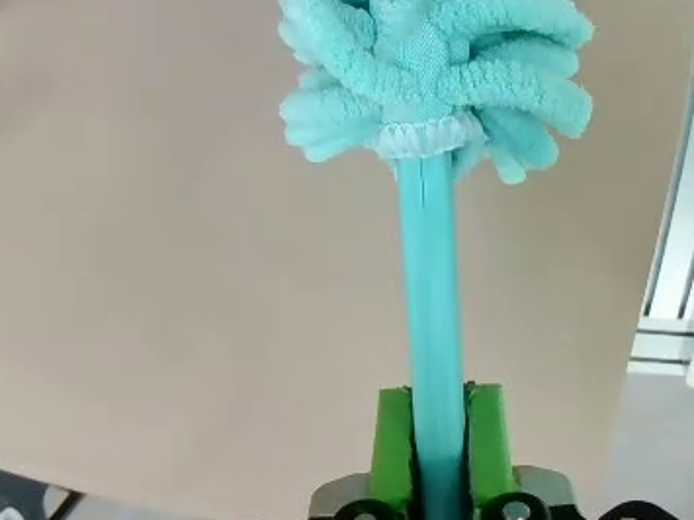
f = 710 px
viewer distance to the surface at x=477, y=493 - 11.2 cm
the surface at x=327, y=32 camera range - 11.1 cm
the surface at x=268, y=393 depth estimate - 46.9 cm
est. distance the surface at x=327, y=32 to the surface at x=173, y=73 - 27.8 cm
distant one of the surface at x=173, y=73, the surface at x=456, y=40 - the surface at x=173, y=73
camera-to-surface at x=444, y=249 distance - 12.1 cm
